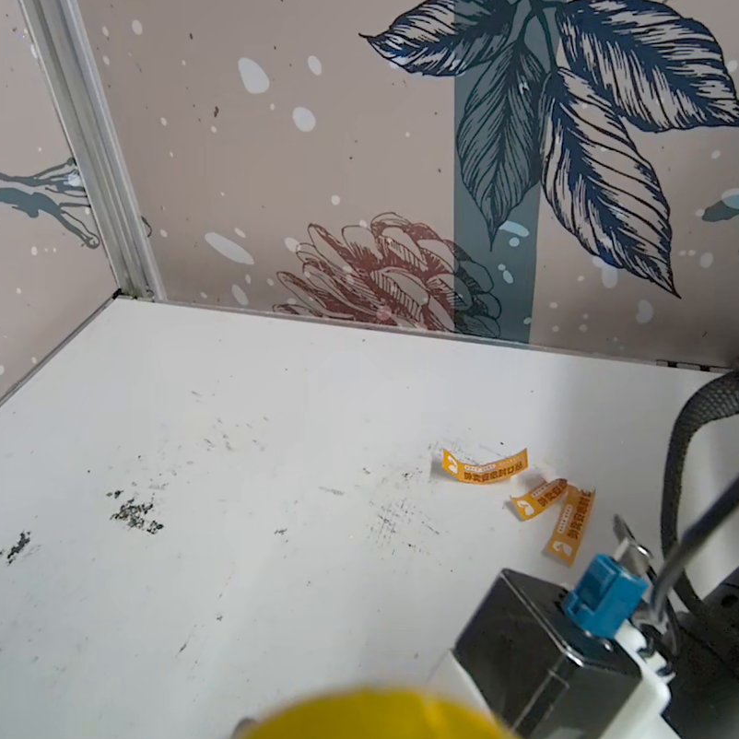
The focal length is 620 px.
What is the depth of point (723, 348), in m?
0.646
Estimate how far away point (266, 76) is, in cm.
60.9
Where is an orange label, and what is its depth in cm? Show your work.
Location: (580, 502)
Opposite edges: (559, 557), (583, 491)
Size in pixels = √((583 − 559)² + (557 − 491)²) = 70 px
Real size ≈ 5.5 cm
Depth = focal length × real size ÷ size in pixels = 620 × 5.5 ÷ 70 = 48.7 cm
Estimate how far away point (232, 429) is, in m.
0.581
